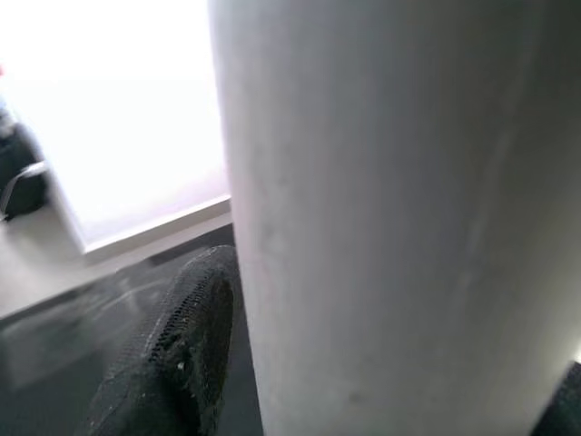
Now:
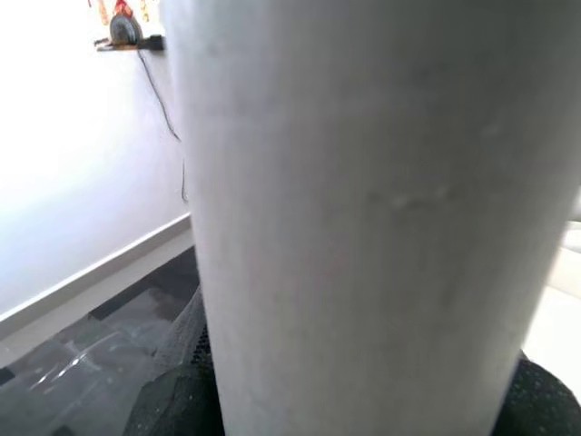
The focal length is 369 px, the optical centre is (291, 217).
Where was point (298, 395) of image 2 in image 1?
out of view
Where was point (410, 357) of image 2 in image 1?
out of view
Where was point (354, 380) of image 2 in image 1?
out of view
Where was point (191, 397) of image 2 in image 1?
on the gripper
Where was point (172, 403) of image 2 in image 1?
on the gripper
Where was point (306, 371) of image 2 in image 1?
out of view
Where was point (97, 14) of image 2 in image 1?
out of view
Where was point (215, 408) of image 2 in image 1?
on the gripper
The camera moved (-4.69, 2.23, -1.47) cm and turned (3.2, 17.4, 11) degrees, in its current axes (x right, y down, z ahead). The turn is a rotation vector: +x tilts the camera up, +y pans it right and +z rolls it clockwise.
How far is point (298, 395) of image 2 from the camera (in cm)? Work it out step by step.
Match in image 1: out of view, so can't triangulate
Estimated depth ≈ 5.9 cm
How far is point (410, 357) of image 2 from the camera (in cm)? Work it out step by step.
Match in image 1: out of view, so can't triangulate
Estimated depth ≈ 5.3 cm
